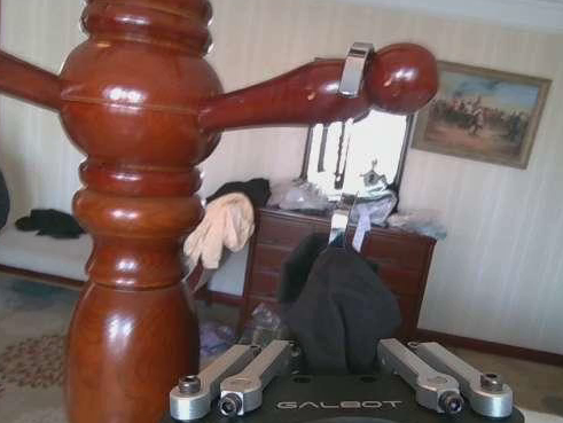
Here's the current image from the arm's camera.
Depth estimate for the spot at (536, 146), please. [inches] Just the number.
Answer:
121.4
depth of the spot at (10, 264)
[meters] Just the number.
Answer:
2.920
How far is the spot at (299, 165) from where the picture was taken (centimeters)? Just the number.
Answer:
332.2
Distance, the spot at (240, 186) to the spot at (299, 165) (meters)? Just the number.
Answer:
0.594
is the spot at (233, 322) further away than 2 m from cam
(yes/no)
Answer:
Yes
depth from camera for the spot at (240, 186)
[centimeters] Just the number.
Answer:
291.7
